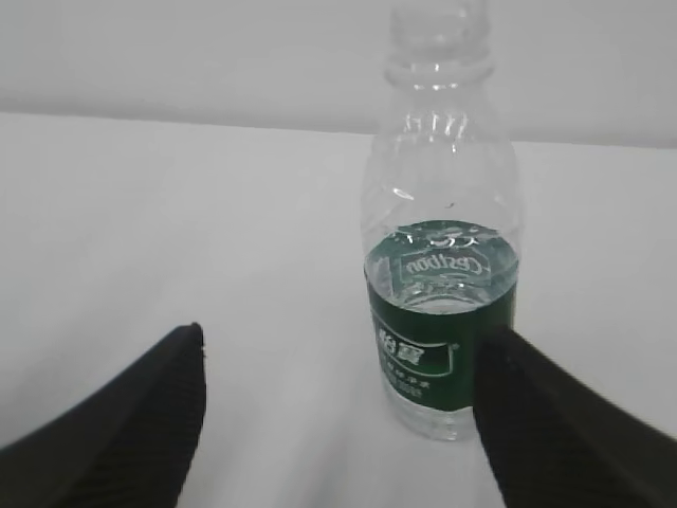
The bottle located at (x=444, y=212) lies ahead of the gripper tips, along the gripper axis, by two inches.
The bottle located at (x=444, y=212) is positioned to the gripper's right.
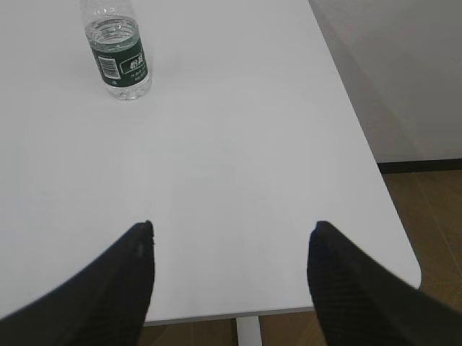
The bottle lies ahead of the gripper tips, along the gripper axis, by thirteen inches.
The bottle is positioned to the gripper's left.
